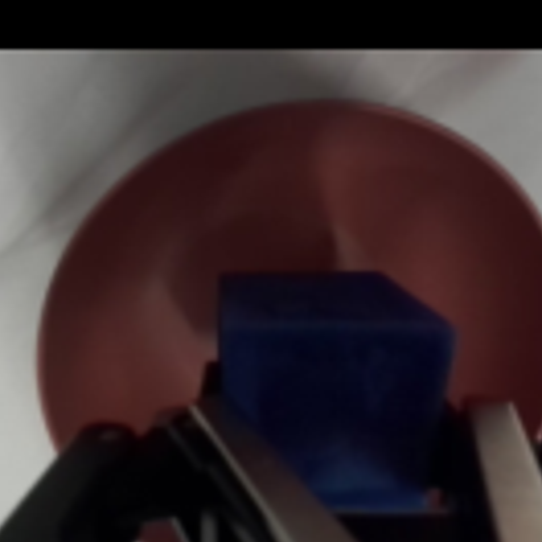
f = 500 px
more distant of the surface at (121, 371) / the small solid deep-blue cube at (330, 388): The surface at (121, 371).
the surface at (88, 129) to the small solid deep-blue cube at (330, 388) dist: 13.7 centimetres.
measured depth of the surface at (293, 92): 19.7 centimetres.
